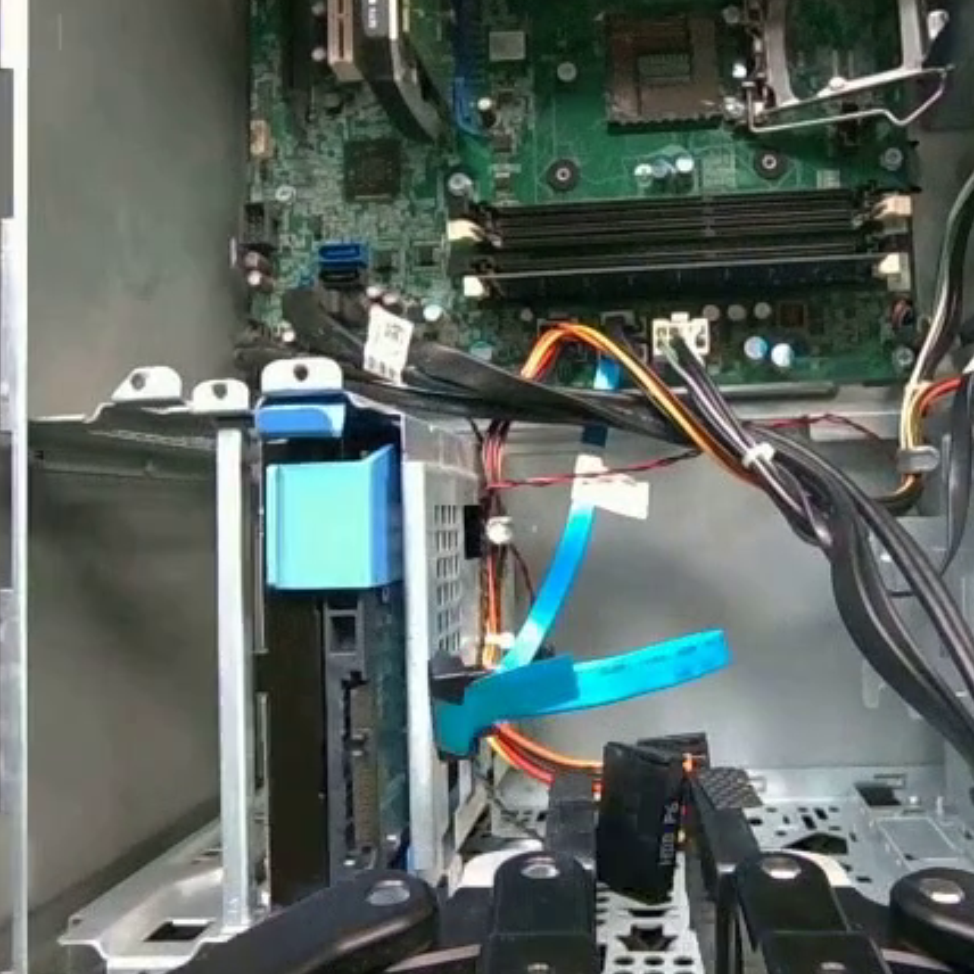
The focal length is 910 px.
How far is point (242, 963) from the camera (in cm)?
9.1
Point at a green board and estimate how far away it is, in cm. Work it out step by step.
Location: (335, 176)
Endpoints: (253, 145), (909, 145)
Apparent size = 909 − 253 = 656 px
Actual size ≈ 24.3 cm
Depth = focal length × actual size ÷ apparent size = 910 × 24.3 ÷ 656 = 33.7 cm
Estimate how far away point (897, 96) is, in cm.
30.8
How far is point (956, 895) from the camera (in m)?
0.106
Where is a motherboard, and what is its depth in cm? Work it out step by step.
Location: (583, 153)
Endpoints: (252, 130), (912, 149)
Apparent size = √((912 − 252)² + (149 − 130)²) = 660 px
Actual size ≈ 24.5 cm
Depth = focal length × actual size ÷ apparent size = 910 × 24.5 ÷ 660 = 33.8 cm
